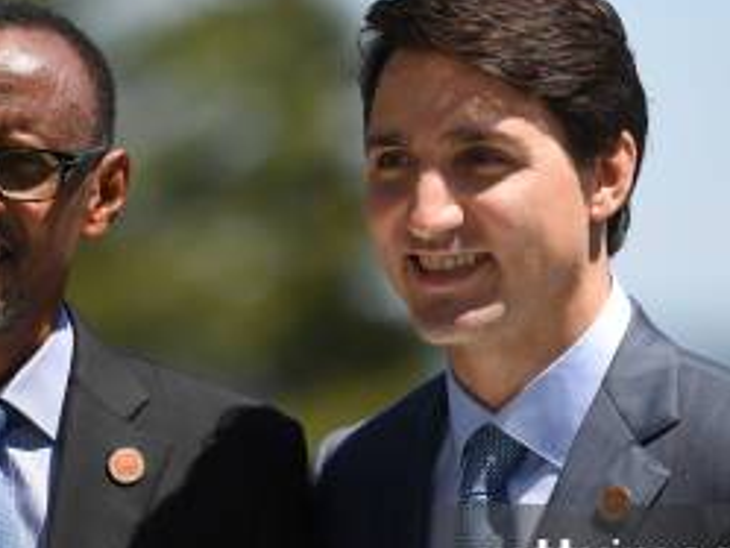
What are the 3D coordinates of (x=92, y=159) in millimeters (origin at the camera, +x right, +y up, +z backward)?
(-354, 149, -3248)

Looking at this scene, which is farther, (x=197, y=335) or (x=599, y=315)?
(x=197, y=335)

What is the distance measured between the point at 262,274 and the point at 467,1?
95.1 ft

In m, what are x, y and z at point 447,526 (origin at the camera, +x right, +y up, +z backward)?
(0.11, -0.32, -3.20)

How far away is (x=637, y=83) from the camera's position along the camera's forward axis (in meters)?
3.20

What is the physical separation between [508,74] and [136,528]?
747 millimetres

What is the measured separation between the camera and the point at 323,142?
34.0 meters

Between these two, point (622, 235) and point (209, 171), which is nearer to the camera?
point (622, 235)

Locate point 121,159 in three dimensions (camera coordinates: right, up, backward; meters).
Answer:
(-0.33, 0.15, -3.34)

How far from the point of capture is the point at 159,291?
30.6 m

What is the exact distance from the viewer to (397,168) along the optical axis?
3.14 metres

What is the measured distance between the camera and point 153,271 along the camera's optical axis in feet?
101

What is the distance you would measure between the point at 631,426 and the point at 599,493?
0.30 ft

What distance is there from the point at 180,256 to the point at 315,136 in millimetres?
3326

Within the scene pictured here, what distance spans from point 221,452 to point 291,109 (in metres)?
30.5

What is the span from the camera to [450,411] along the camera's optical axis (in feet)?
10.7

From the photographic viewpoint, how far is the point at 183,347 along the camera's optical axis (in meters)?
31.1

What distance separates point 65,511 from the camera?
317cm

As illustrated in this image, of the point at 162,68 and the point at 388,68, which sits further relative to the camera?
the point at 162,68

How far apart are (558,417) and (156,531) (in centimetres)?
54

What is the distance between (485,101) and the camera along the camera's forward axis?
308 cm
